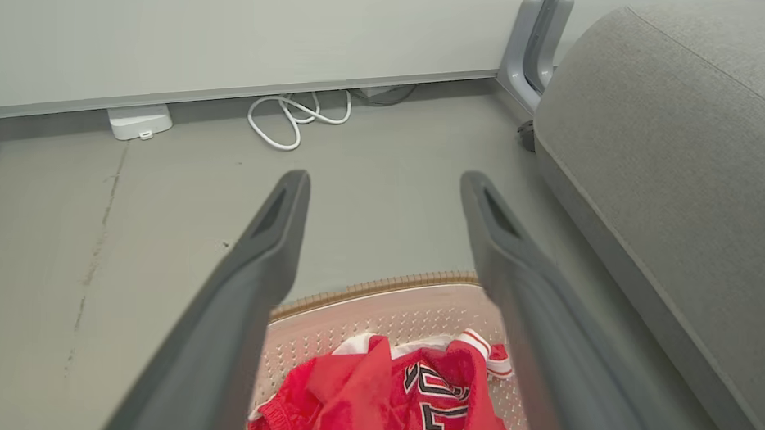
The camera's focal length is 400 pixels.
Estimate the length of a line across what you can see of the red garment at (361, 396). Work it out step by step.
Real size ≈ 19.4 cm
Edges: (274, 396), (488, 396)
Size in the image = 488 - 274 = 214 px
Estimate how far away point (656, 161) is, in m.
0.43
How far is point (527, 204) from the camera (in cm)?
68.4
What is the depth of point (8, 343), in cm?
42.4
